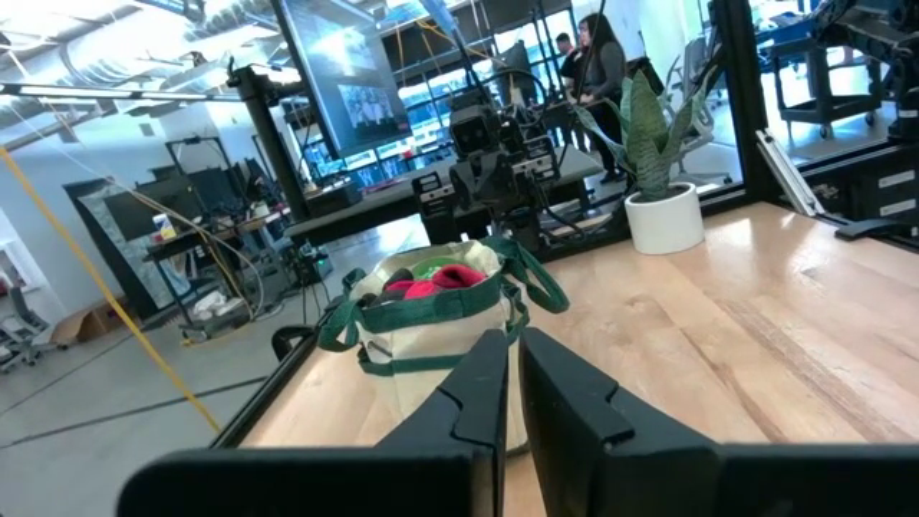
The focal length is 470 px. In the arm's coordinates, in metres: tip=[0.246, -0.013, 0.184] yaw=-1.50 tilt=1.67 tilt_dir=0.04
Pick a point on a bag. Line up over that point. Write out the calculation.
Bag: at (417, 335)
Where the gripper would land: below the image
Offset right in the image ≈ -0.066 m
Offset up in the image ≈ 0.196 m
Image right, in the arm's axes = (cos(yaw), sin(yaw)) = (cos(-1.50), sin(-1.50)) = (0.071, -0.997)
Image up, in the arm's axes = (-sin(yaw), cos(yaw)) = (0.997, 0.071)
Move = offset right × image right + offset up × image up = -0.066 × (0.071, -0.997) + 0.196 × (0.997, 0.071) = (0.191, 0.080) m
New position = tip + move = (0.246, -0.013) + (0.191, 0.080) = (0.437, 0.067) m
Distance to move = √(0.191² + 0.080²) = 0.207 m
Lined up before moving (within 0.02 m)? 0.207 ≥ 0.02, so no
